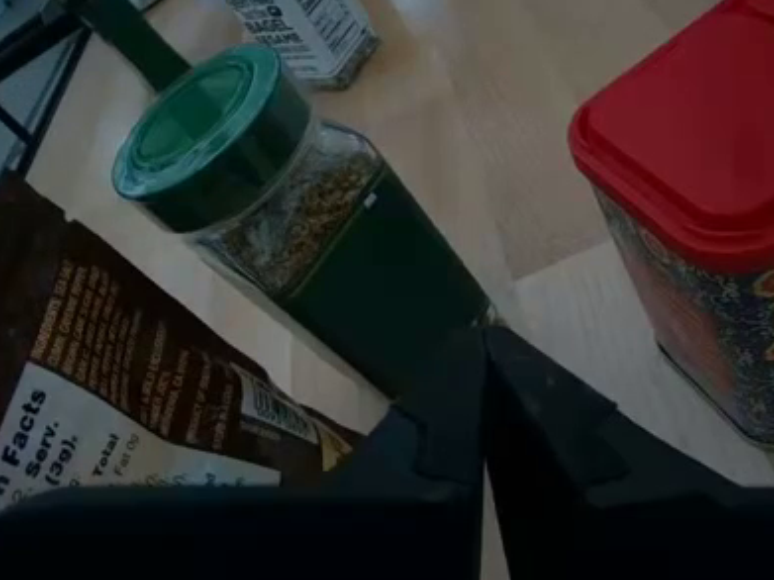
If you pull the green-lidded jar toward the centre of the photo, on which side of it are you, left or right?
Right

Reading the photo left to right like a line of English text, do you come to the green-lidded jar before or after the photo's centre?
Before

